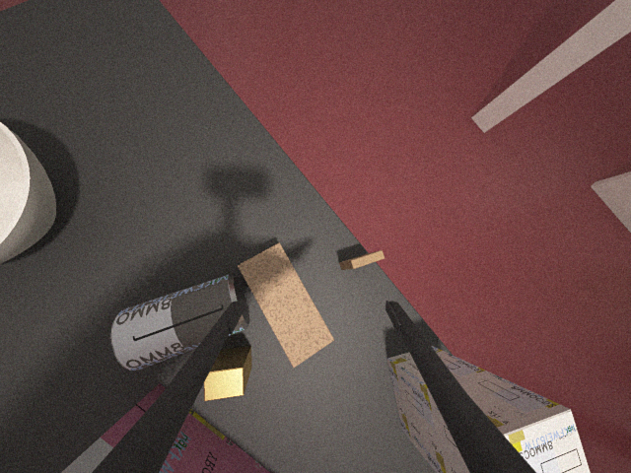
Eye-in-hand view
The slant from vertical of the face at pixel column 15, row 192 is 90 deg.
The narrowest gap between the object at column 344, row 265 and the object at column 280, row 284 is 60 millimetres.
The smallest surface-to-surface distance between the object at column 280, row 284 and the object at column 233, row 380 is 38 millimetres.
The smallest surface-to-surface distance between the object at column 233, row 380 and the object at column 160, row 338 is 18 millimetres.
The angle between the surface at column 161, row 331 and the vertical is 87 deg.
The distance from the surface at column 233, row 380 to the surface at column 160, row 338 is 83 millimetres.
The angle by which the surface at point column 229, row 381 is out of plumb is 90 deg.
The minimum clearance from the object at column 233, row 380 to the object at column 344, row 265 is 154 millimetres.
